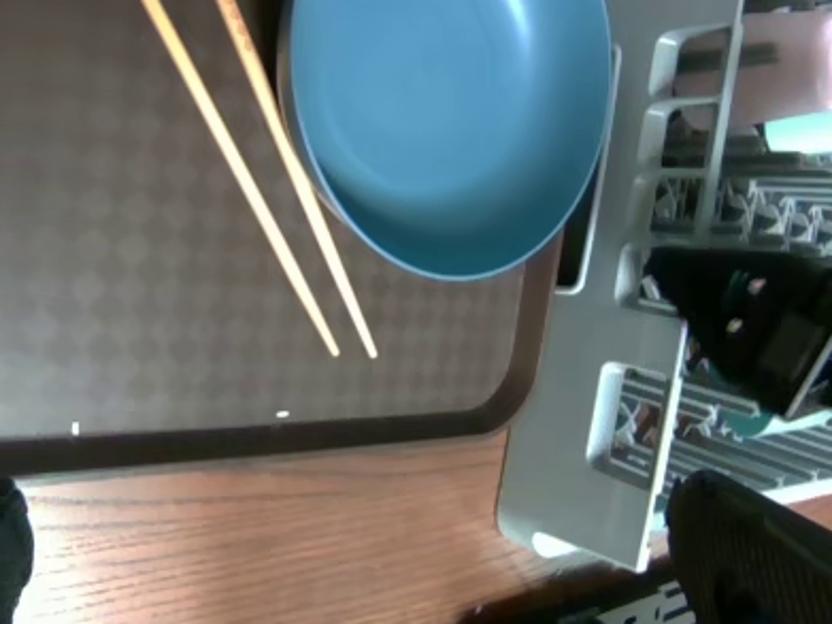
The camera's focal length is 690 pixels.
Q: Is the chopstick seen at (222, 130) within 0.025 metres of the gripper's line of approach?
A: no
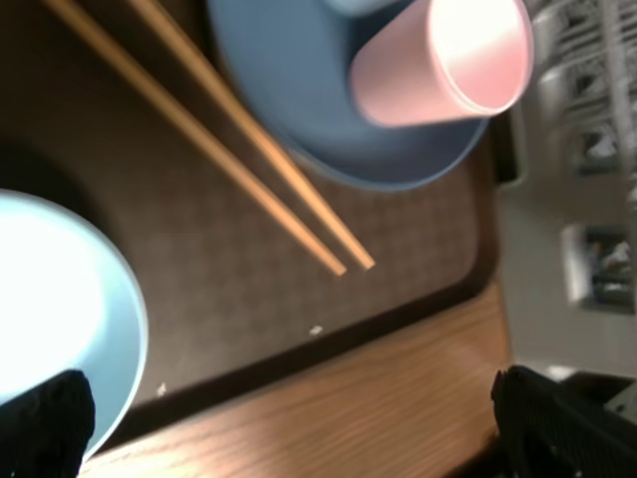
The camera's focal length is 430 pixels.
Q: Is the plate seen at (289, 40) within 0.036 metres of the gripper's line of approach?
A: no
